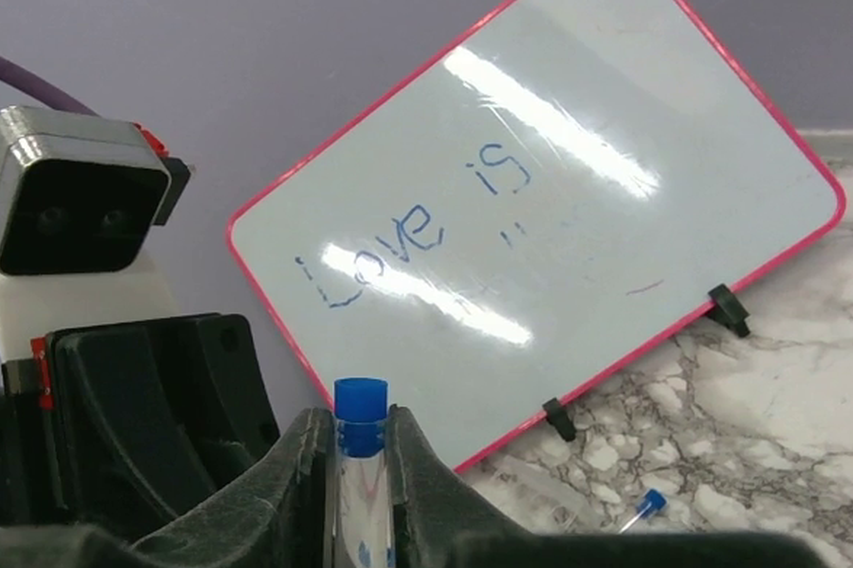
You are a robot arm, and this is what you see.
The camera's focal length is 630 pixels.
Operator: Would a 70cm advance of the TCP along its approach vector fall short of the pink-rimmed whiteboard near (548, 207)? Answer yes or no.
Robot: no
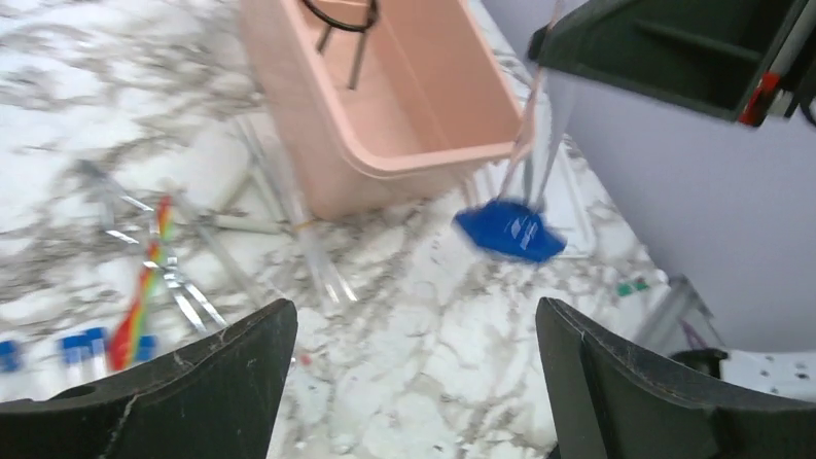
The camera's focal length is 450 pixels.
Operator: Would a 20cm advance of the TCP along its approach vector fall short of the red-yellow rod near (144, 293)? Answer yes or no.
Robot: no
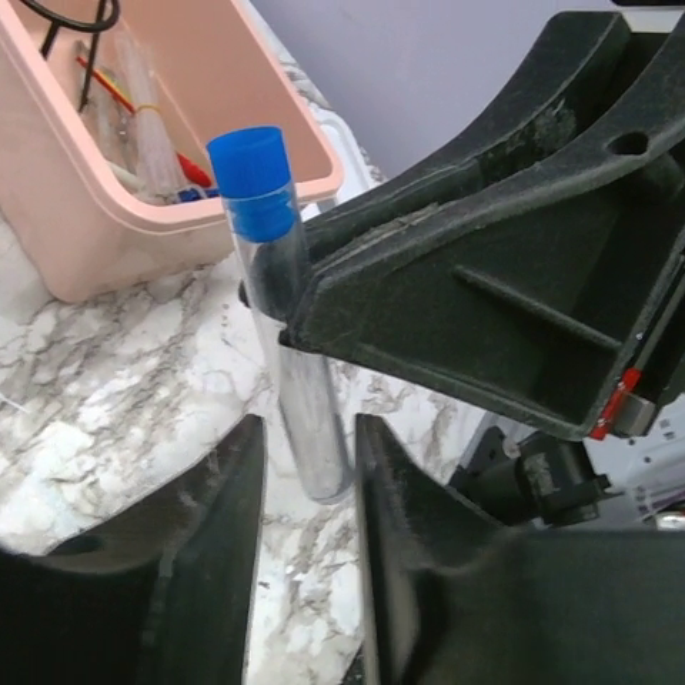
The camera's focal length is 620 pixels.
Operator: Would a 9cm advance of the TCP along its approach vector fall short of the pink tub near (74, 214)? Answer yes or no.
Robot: yes
